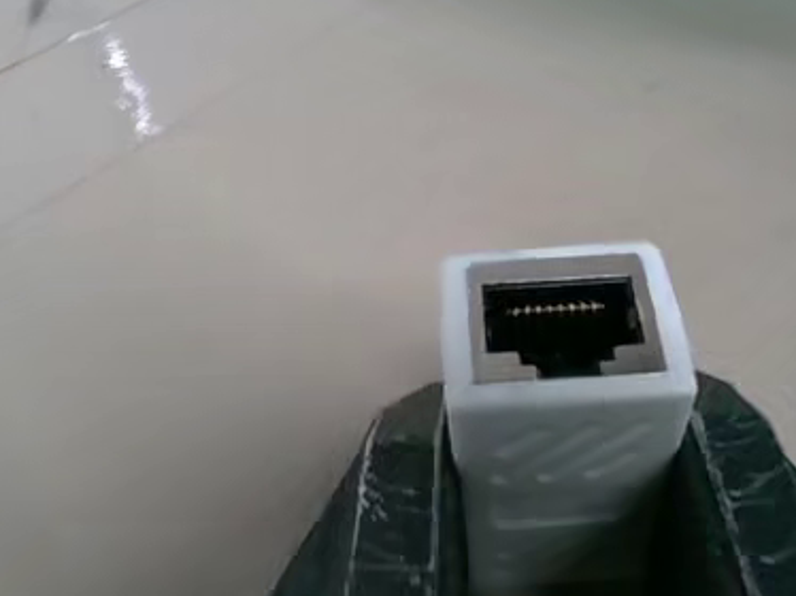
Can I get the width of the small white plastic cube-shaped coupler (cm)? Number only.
2.0
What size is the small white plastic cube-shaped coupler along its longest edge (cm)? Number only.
3.4
